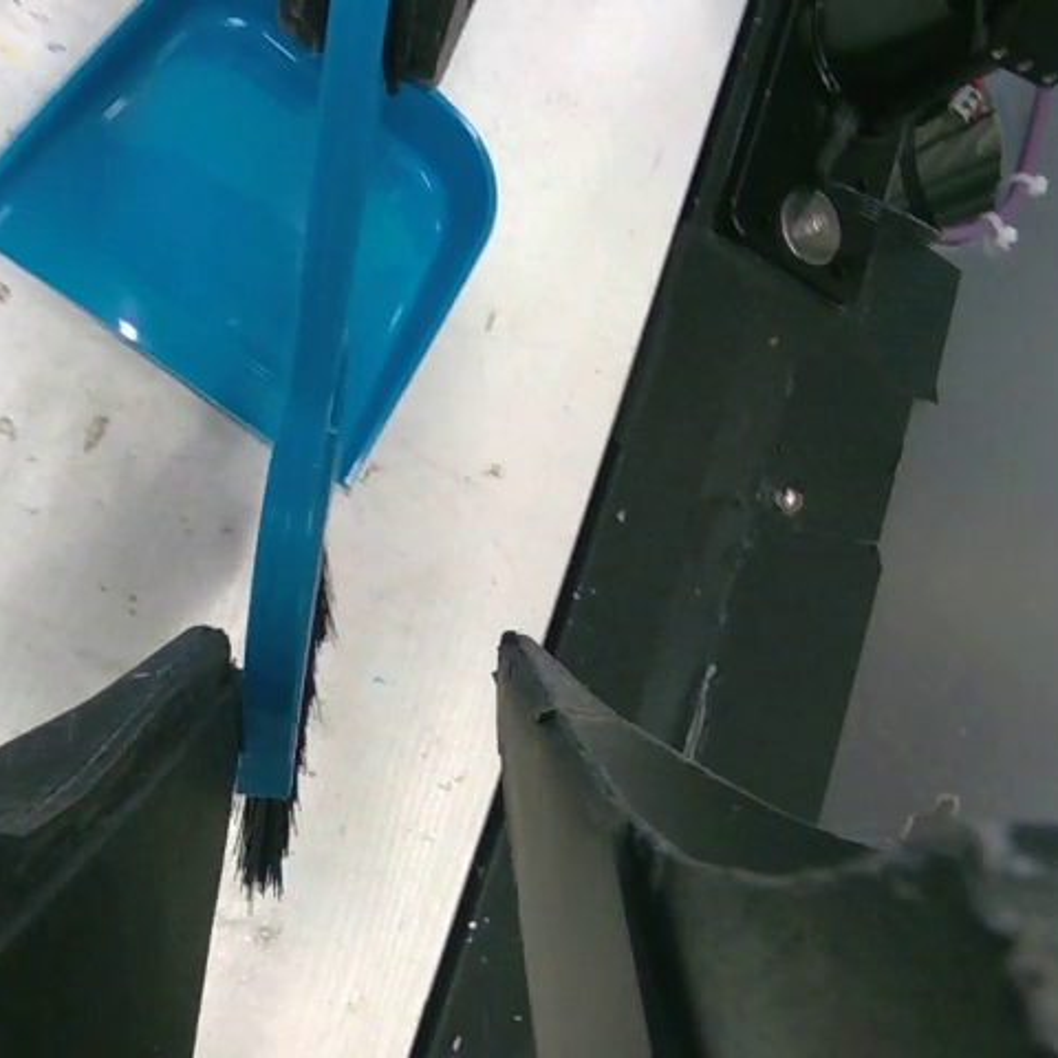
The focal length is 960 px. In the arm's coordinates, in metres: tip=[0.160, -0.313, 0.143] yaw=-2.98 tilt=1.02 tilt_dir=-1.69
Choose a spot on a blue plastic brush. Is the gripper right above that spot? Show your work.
Blue plastic brush: pixel (287, 618)
Spot straight below the gripper: (189, 632)
Error right in the picture ≈ -0.015 m, ignoring height (the point only appears right of the landing spot because of the viewpoint)
Error up in the picture ≈ 0.005 m
Picture right, in the arm's axes = (cos(yaw), sin(yaw)) = (cos(-2.98), sin(-2.98)) = (-0.987, -0.161)
Picture up, in the arm's axes = (-sin(yaw), cos(yaw)) = (0.161, -0.987)
Move = error right × picture right + error up × picture up = -0.015 × (-0.987, -0.161) + 0.005 × (0.161, -0.987) = (0.016, -0.003) m
Goal = tip + move = (0.160, -0.313) + (0.016, -0.003) = (0.176, -0.316) m
Length of the move = √(0.016² + (-0.003)²) = 0.016 m
Lined up (within 0.02 m)? 0.016 < 0.02, so yes
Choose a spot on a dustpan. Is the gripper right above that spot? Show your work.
Dustpan: pixel (137, 199)
Spot straight below the gripper: (189, 632)
Error right in the picture ≈ -0.019 m
Error up in the picture ≈ 0.122 m
Picture right, in the arm's axes = (cos(yaw), sin(yaw)) = (cos(-2.98), sin(-2.98)) = (-0.987, -0.161)
Picture up, in the arm's axes = (-sin(yaw), cos(yaw)) = (0.161, -0.987)
Move = error right × picture right + error up × picture up = -0.019 × (-0.987, -0.161) + 0.122 × (0.161, -0.987) = (0.038, -0.117) m
Goal = tip + move = (0.160, -0.313) + (0.038, -0.117) = (0.198, -0.430) m
Length of the move = √(0.038² + (-0.117)²) = 0.123 m
Lined up (within 0.02 m)? 0.123 ≥ 0.02, so no
